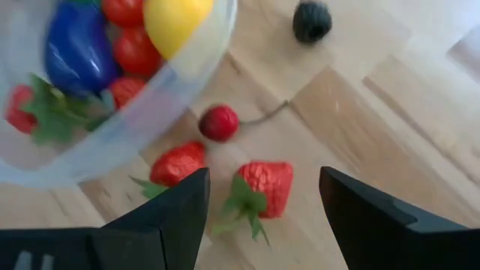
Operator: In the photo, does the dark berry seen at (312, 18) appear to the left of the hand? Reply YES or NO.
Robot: NO
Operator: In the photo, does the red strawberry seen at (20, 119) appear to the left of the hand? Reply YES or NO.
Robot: YES
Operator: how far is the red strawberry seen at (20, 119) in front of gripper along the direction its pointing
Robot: 30mm forward.
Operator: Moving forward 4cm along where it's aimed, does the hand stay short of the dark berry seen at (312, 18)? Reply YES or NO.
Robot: YES
